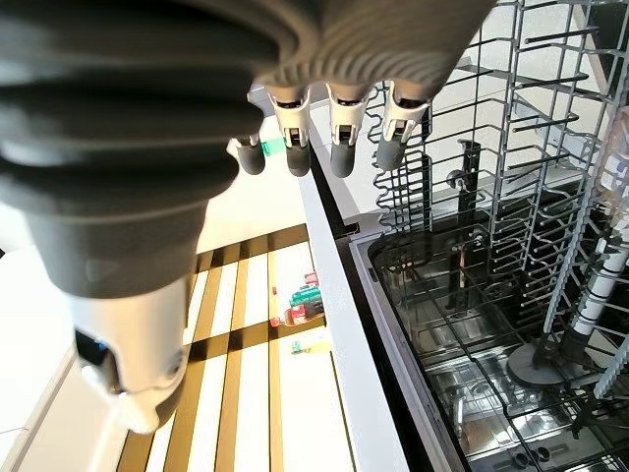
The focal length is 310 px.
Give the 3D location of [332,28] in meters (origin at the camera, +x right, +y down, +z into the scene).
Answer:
(0.007, -0.044, 0.062)

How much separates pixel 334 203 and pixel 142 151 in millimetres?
582

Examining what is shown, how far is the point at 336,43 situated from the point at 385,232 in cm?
51.1

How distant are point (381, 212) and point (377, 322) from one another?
0.712 feet

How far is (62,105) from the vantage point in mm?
47

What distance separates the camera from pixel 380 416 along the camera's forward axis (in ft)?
0.874

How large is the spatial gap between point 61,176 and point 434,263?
606mm

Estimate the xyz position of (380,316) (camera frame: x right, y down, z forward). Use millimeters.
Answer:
(113, 92, 433)

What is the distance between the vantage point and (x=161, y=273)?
65 millimetres

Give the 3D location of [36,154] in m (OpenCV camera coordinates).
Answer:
(-0.041, -0.015, 0.049)

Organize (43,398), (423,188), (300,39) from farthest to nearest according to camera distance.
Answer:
1. (43,398)
2. (423,188)
3. (300,39)

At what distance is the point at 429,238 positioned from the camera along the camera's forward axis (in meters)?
0.562

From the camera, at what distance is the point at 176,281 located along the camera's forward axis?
6.8 centimetres

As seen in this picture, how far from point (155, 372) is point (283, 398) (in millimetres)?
929

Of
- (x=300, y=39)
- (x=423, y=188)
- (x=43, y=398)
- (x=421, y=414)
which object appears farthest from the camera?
(x=43, y=398)

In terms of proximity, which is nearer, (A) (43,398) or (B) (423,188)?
(B) (423,188)

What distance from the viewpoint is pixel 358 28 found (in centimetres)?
6.3

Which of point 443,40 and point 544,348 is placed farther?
point 544,348

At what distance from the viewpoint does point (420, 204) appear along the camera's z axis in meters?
0.507

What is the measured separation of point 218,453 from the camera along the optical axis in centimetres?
85.2

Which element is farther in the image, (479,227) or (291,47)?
(479,227)

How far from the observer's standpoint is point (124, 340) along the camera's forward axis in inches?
2.63

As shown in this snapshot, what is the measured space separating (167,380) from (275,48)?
0.079m
